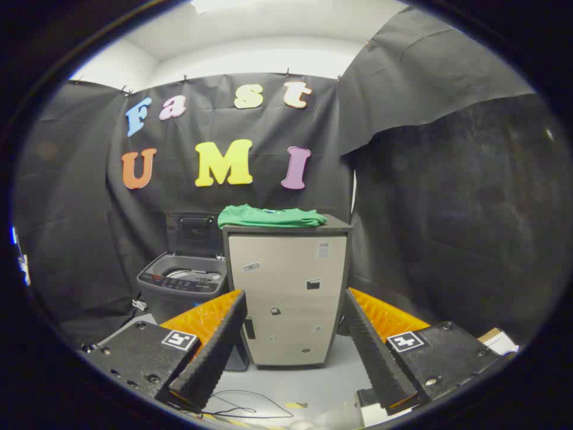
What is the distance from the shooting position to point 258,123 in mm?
1076

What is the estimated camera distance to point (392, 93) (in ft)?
1.780

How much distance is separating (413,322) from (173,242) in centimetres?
103.7

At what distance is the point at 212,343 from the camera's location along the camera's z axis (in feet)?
0.221

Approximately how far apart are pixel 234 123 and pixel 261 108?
211mm

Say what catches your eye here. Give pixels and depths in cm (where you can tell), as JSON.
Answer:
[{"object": "grey top-loading washing machine", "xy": [181, 280], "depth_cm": 61.1}, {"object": "small cardboard box", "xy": [499, 340]}, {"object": "pale floor", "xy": [283, 382]}, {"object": "beige cabinet", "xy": [287, 298], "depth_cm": 57.9}, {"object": "folded green garment", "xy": [270, 216], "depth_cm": 57.9}, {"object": "thin black cable", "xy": [237, 412]}]

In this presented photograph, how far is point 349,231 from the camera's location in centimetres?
55.4

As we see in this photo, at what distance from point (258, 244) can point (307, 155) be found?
2.579ft

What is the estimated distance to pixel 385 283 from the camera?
87.5cm

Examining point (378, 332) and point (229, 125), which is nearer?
point (378, 332)

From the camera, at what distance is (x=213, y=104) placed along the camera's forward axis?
1.008 metres

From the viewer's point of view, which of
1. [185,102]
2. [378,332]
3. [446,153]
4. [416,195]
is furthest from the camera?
[185,102]

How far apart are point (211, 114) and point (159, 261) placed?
1044 millimetres

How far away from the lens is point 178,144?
1.011m

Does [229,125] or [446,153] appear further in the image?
[229,125]

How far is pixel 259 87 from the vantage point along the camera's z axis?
1025 mm

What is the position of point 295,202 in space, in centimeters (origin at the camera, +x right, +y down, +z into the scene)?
(5.1, -8.5, 115.7)

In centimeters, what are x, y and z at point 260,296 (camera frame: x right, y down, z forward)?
(-8.9, 30.6, 57.6)
